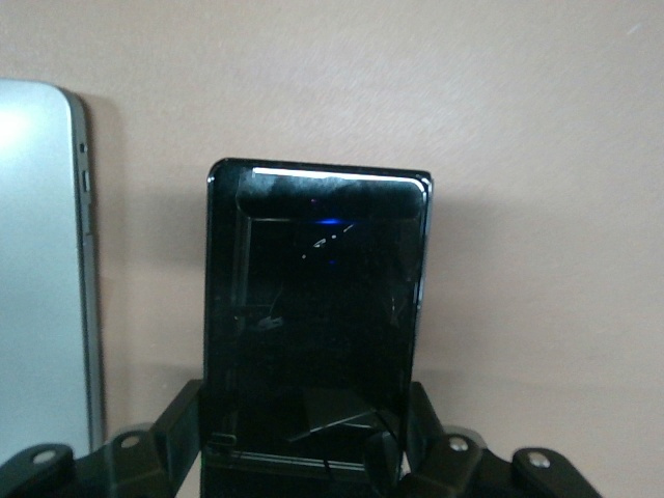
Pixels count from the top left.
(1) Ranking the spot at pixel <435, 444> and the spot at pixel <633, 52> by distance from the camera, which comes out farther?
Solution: the spot at pixel <633, 52>
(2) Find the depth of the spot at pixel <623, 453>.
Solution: about 16.5 centimeters
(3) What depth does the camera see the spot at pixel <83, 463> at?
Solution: about 10.8 centimeters
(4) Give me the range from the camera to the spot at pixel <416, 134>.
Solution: about 14.8 centimeters
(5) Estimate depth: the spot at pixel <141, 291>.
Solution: about 16.8 centimeters
